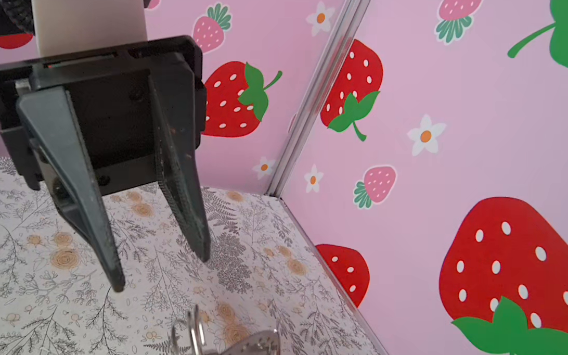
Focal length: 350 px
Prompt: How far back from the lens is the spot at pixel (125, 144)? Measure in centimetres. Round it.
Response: 17 centimeters, roughly.

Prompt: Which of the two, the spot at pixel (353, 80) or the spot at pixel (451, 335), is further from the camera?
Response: The farther one is the spot at pixel (353, 80).

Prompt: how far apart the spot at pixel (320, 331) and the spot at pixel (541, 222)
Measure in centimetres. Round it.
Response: roughly 31 centimeters

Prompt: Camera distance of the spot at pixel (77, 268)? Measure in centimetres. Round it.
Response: Roughly 44 centimeters from the viewpoint.

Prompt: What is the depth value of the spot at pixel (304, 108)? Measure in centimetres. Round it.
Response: Close to 85 centimeters.

